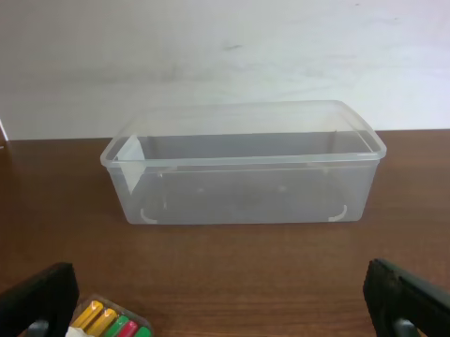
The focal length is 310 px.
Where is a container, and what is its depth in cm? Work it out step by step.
Position in the image: (264, 163)
Edges: (103, 164), (379, 161)
Size in pixels = √((379 - 103)² + (164 - 161)²) = 276 px
Real size ≈ 29.9 cm
Distance = focal length × real size / size in pixels = 310 × 29.9 / 276 = 33.6 cm
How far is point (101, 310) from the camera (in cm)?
26.8
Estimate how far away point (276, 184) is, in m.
0.34
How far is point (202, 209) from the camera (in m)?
0.37
